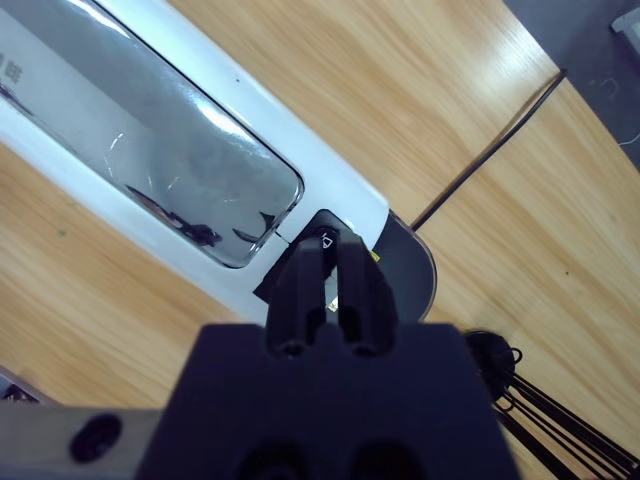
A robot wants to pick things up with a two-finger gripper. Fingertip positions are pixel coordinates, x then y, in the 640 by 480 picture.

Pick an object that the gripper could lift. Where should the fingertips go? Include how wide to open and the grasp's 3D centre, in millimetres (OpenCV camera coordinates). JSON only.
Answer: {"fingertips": [[509, 115], [523, 133]], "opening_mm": 29, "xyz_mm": [230, -158, 359]}

